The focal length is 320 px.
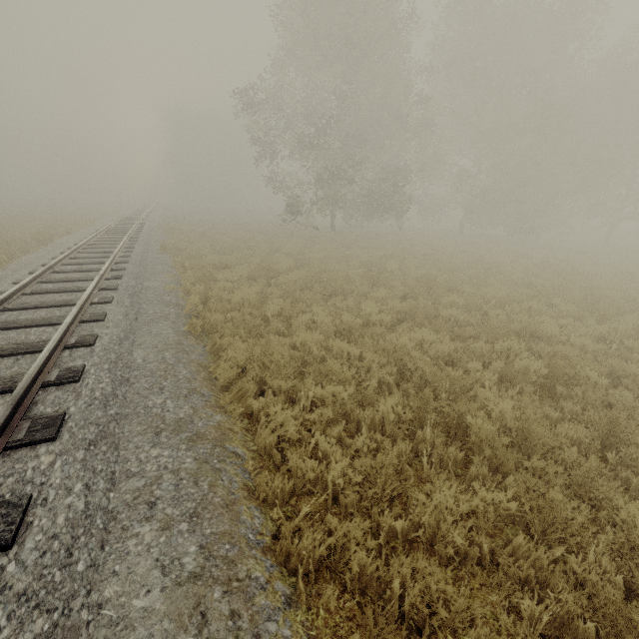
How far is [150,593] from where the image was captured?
7.44 ft

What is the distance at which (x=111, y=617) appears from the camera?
2.13 meters

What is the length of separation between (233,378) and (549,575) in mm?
4424

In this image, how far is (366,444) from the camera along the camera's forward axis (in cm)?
418

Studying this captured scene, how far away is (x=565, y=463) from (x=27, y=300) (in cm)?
1082

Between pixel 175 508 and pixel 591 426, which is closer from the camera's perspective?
pixel 175 508

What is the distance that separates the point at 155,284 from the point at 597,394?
1104 cm

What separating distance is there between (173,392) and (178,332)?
228 cm

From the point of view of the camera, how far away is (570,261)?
66.2 ft

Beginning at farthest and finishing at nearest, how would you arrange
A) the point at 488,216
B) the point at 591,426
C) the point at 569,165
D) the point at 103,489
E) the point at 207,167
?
the point at 207,167, the point at 488,216, the point at 569,165, the point at 591,426, the point at 103,489

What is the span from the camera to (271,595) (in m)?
2.46

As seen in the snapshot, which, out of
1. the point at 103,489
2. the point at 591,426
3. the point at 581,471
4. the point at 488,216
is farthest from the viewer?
the point at 488,216

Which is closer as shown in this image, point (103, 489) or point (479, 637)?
point (479, 637)

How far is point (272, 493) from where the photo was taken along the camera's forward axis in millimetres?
3375

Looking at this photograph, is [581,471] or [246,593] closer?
[246,593]

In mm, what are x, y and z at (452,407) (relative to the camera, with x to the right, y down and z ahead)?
(1856, 1230, 4449)

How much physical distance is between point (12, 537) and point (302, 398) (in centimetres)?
321

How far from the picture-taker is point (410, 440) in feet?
14.8

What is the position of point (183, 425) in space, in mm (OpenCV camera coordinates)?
(-1680, 1311, 3939)

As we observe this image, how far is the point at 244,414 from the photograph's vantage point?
4.81 meters

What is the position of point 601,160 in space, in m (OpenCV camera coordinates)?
(19.97, -11.28, 22.62)

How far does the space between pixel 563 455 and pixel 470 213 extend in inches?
1164

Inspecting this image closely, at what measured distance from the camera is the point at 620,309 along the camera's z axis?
10250 mm
